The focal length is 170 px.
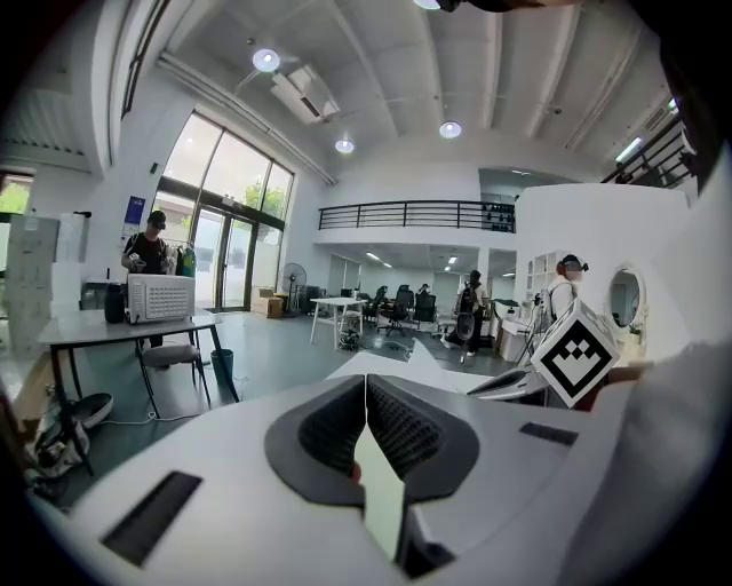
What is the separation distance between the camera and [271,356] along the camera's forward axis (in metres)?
2.360

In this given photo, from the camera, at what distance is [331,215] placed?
21.445 feet

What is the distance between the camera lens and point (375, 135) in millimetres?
5187

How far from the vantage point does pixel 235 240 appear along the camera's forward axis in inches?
159.54

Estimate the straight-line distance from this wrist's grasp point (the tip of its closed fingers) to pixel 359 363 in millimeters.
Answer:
677

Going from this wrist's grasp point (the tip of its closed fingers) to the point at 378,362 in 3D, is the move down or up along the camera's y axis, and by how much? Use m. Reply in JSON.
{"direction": "down", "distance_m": 0.278}

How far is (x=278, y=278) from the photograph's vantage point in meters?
5.601

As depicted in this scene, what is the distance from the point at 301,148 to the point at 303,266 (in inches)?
165.50

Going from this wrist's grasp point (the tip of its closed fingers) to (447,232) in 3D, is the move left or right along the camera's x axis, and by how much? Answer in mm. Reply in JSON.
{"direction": "right", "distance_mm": 2499}

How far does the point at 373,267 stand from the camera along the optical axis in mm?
9056

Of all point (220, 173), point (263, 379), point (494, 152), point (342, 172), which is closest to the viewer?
point (263, 379)

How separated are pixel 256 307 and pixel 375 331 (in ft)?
11.501

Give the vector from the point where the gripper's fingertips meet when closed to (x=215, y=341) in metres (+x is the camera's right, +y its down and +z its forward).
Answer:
(-1.181, 0.346, 0.966)

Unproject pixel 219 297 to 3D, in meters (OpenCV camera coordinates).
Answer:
(-3.929, 0.174, 3.831)

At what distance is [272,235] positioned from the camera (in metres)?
5.195

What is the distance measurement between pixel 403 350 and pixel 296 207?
222.06 inches

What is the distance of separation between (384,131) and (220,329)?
7808mm

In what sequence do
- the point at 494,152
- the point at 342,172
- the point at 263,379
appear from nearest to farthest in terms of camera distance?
the point at 263,379, the point at 494,152, the point at 342,172

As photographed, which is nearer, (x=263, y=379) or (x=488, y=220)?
(x=263, y=379)

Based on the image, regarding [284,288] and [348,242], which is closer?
[284,288]

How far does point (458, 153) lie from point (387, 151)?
2.643 m

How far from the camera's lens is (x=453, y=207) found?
16.129 ft

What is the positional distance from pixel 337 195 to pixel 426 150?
149.09 inches

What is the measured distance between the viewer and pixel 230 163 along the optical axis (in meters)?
3.270

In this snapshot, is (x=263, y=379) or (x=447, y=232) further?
(x=447, y=232)

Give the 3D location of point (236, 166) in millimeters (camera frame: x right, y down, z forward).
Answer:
(-3536, -3386, 3462)

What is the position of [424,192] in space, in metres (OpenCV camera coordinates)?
(1.986, -3.301, 5.243)
